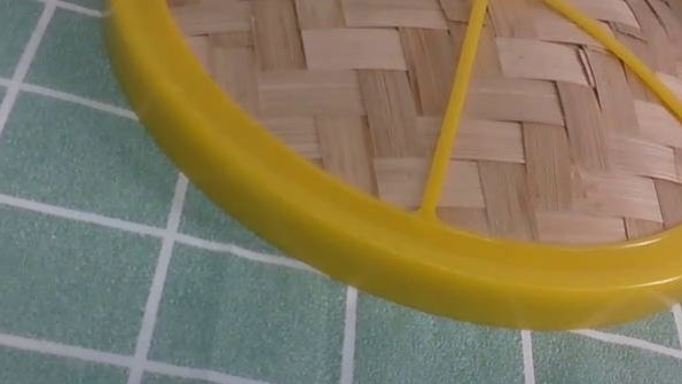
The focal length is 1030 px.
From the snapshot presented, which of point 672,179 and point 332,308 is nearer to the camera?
point 332,308

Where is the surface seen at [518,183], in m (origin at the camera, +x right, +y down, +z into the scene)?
(0.047, -0.002, 0.275)

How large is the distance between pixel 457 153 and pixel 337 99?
3.5cm

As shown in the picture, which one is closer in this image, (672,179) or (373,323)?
(373,323)

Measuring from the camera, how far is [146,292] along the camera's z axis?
0.795ft

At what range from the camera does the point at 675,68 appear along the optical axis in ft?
1.078

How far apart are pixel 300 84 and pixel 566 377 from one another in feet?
0.338

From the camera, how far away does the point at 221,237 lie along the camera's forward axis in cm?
26.0

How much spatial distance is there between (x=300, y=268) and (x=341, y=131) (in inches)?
1.49

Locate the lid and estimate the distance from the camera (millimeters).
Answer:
(441,67), 288 millimeters

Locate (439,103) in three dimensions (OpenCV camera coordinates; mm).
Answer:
(27, -24, 281)

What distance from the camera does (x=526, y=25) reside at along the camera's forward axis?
307mm

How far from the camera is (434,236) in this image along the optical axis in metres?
0.258

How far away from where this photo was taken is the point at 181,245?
255 millimetres

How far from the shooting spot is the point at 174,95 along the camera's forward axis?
0.268 metres

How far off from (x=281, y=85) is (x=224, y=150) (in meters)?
0.027

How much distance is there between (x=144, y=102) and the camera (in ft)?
0.901
